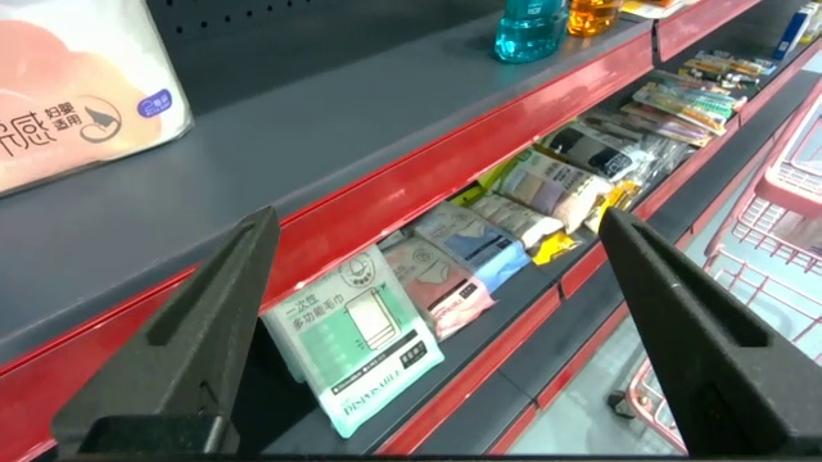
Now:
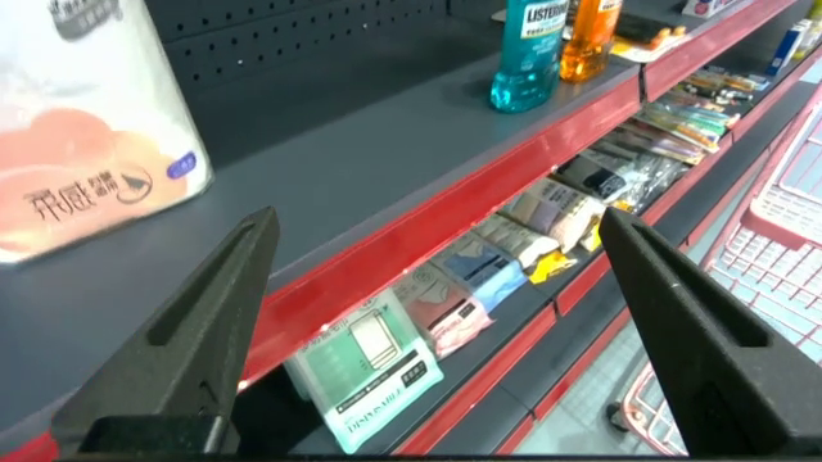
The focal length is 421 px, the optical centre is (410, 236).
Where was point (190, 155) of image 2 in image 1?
[165, 93]
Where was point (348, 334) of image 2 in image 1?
[344, 312]
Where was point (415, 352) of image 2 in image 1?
[414, 332]
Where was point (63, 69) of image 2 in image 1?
out of view
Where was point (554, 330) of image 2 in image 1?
[558, 313]
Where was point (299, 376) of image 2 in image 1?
[293, 357]
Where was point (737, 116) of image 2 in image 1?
[744, 99]
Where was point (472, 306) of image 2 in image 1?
[473, 286]
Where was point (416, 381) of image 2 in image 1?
[416, 363]
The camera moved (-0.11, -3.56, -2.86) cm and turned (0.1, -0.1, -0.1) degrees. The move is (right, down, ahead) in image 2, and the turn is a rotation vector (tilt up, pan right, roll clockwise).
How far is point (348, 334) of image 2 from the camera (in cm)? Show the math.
In image 1: (344, 312)
Lens distortion: small
With the camera's turn undone = (344, 312) rotated by (-0.1, 0.1, 0.1) degrees = (345, 313)
Shift in y = 313 - 334 = -21 px
Pixels from centre = 313 - 236 = 77 px
Depth = (focal length · move down - pixels from centre · move ahead) / shift = (421 · (-3.56) - 77 · (-2.86)) / (-21) = (-1498.76 - (-220.22)) / (-21) = -1278.54 / (-21) = 60.9 cm
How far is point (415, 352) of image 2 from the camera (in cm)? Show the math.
In image 1: (414, 332)
Lens distortion: small
With the camera's turn undone = (414, 332) rotated by (-0.1, 0.1, 0.1) degrees = (415, 333)
Shift in y = 333 - 352 = -19 px
Pixels from centre = 333 - 236 = 97 px
Depth = (focal length · move down - pixels from centre · move ahead) / shift = (421 · (-3.56) - 97 · (-2.86)) / (-19) = (-1498.76 - (-277.42)) / (-19) = -1221.34 / (-19) = 64.3 cm
